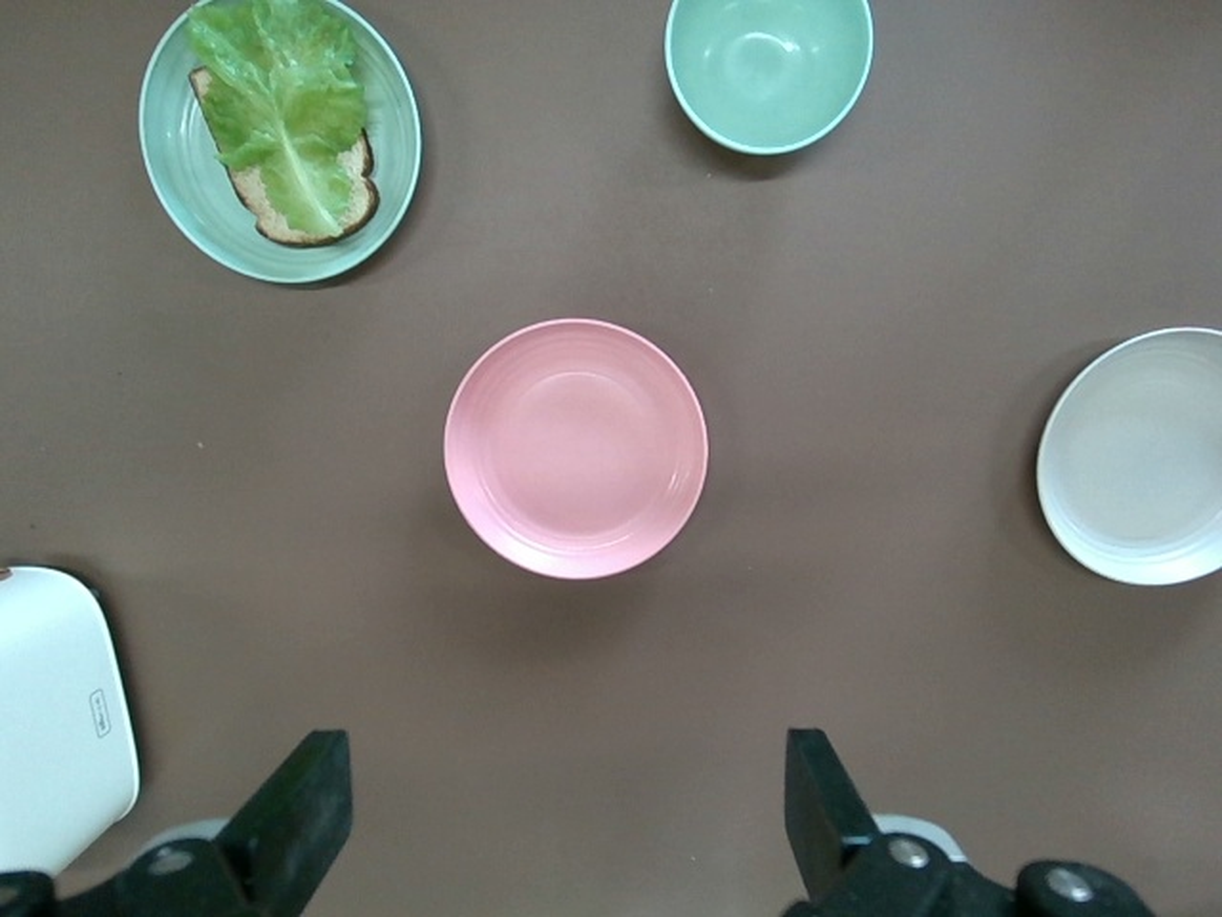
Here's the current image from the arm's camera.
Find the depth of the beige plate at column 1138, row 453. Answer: It's roughly 22.2 in from the lens.
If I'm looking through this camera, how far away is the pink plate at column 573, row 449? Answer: The camera is 22.8 in from the pink plate at column 573, row 449.
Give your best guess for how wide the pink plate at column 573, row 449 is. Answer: Maybe 7.9 in.
